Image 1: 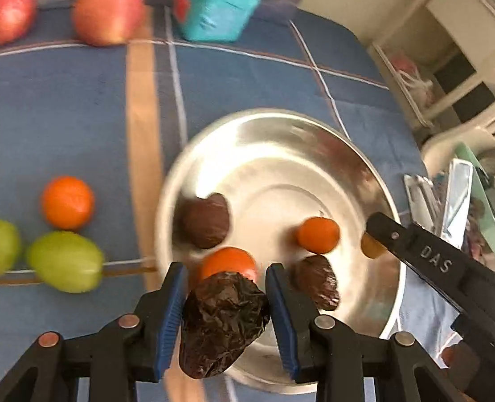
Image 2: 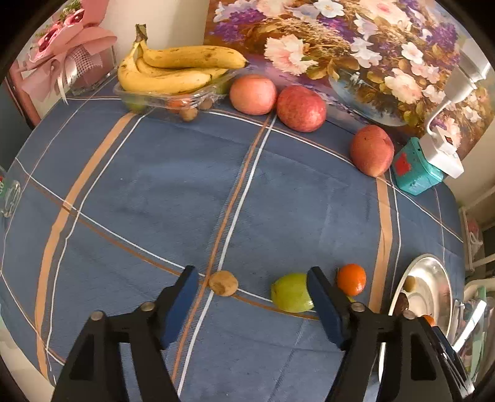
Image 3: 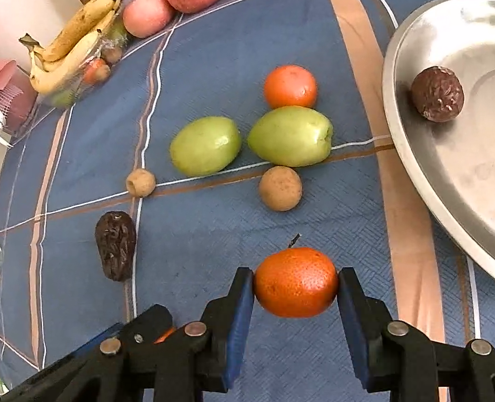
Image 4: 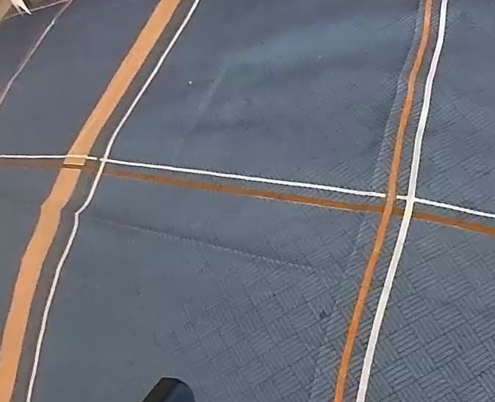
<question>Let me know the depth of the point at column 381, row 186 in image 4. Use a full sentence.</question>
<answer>The point at column 381, row 186 in image 4 lies at roughly 208 mm from the camera.</answer>
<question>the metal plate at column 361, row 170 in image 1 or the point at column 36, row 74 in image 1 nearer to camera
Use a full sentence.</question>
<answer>When the metal plate at column 361, row 170 in image 1 and the point at column 36, row 74 in image 1 are compared by distance to the camera, the closer is the point at column 36, row 74 in image 1.</answer>
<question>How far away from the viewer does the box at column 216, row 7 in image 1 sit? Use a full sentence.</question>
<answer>The camera is separated from the box at column 216, row 7 in image 1 by 226 mm.</answer>
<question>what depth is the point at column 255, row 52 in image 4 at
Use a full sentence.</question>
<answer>Looking through the camera, the point at column 255, row 52 in image 4 is about 289 mm away.</answer>
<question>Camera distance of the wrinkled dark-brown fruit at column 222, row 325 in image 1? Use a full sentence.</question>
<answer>The camera is separated from the wrinkled dark-brown fruit at column 222, row 325 in image 1 by 92 mm.</answer>
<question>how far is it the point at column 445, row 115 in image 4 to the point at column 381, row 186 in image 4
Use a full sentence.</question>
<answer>The real-world distance between the point at column 445, row 115 in image 4 and the point at column 381, row 186 in image 4 is approximately 53 mm.</answer>
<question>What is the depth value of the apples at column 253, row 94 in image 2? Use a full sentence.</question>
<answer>Looking through the camera, the apples at column 253, row 94 in image 2 is about 227 mm away.</answer>
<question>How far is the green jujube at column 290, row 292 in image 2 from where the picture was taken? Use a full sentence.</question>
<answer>The depth of the green jujube at column 290, row 292 in image 2 is 154 mm.</answer>
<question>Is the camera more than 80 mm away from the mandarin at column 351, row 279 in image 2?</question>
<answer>yes</answer>
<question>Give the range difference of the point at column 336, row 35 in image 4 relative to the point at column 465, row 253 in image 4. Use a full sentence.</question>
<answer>Taking the point at column 465, row 253 in image 4 as the reference, the point at column 336, row 35 in image 4 is farther away by 92 mm.</answer>
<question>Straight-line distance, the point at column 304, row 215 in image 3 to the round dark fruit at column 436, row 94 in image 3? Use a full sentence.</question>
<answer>The vector from the point at column 304, row 215 in image 3 to the round dark fruit at column 436, row 94 in image 3 has a length of 107 mm.</answer>
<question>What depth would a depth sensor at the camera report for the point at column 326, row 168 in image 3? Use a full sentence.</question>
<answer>The point at column 326, row 168 in image 3 appears at a camera distance of 169 mm.</answer>
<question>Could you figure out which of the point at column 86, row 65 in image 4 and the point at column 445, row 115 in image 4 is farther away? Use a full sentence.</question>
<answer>Of the point at column 86, row 65 in image 4 and the point at column 445, row 115 in image 4, the one with the larger depth is the point at column 86, row 65 in image 4.</answer>
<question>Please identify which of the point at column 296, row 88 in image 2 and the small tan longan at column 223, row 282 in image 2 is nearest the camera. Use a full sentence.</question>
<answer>When the point at column 296, row 88 in image 2 and the small tan longan at column 223, row 282 in image 2 are compared by distance to the camera, the closer is the small tan longan at column 223, row 282 in image 2.</answer>
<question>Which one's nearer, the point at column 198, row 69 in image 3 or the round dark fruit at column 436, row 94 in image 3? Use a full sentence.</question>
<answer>Between the round dark fruit at column 436, row 94 in image 3 and the point at column 198, row 69 in image 3, the nearer to the camera turns out to be the round dark fruit at column 436, row 94 in image 3.</answer>
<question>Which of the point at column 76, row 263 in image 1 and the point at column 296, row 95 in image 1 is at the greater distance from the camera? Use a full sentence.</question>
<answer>Measured from the camera, the farther of the point at column 76, row 263 in image 1 and the point at column 296, row 95 in image 1 is the point at column 296, row 95 in image 1.</answer>
